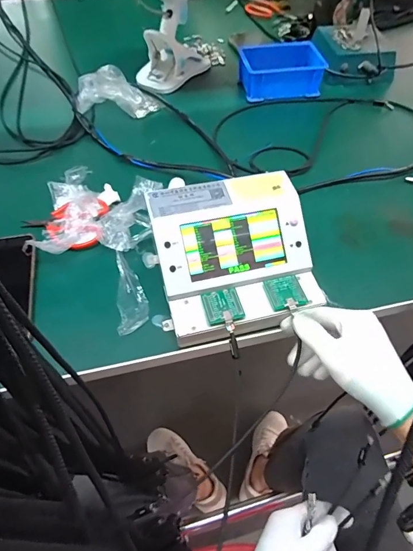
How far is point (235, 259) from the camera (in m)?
0.39
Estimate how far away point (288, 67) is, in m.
0.67
